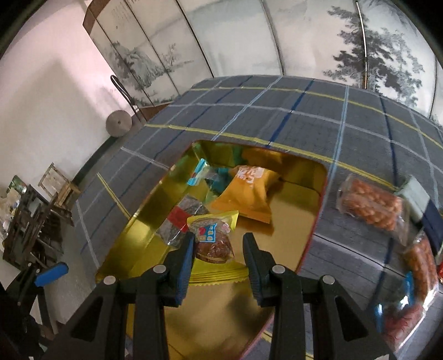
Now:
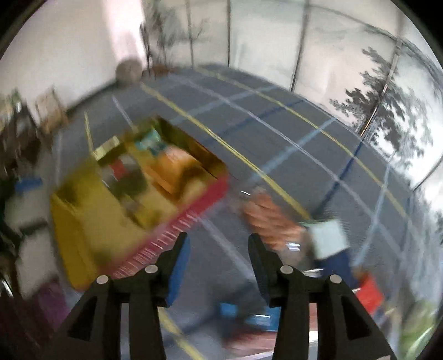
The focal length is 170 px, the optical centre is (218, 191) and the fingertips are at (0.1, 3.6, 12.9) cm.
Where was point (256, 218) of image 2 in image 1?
[365, 207]
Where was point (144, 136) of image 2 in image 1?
[191, 169]
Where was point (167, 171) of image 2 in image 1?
[247, 197]
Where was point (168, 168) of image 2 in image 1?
[247, 193]
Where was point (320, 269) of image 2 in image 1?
[422, 229]
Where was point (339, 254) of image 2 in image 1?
[428, 206]
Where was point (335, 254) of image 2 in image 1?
[427, 208]
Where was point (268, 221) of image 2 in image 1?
[376, 204]
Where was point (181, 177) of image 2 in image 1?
[267, 199]
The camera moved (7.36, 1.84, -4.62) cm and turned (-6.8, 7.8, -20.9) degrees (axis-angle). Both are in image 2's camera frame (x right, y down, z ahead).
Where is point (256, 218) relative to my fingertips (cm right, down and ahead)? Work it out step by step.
Match in image 1: (365, 207)
Lens distortion: too large to triangulate
Depth ~ 19.5 cm
Right of the camera = (x - centre x) * depth / focal length = (256 - 218) * 19.5 / 170 = 4.4 cm
Down from the camera = (y - centre y) * depth / focal length = (218 - 191) * 19.5 / 170 = 3.1 cm
From the fingertips = (right, down, depth) - fingertips = (4.4, 3.1, 19.5) - (0.1, 3.6, 12.9) = (4.3, -0.5, 6.6) cm
Would the fingertips close on that exact spot? no
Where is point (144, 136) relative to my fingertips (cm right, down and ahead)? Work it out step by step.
Match in image 1: (191, 169)
Lens distortion: too large to triangulate
Depth ~ 25.8 cm
Right of the camera ~ -12.6 cm
Down from the camera ~ -9.3 cm
From the fingertips = (right, down, depth) - fingertips = (-12.6, -9.3, 25.8) - (0.1, 3.6, 12.9) = (-12.7, -12.9, 12.9) cm
Would the fingertips close on that exact spot? no
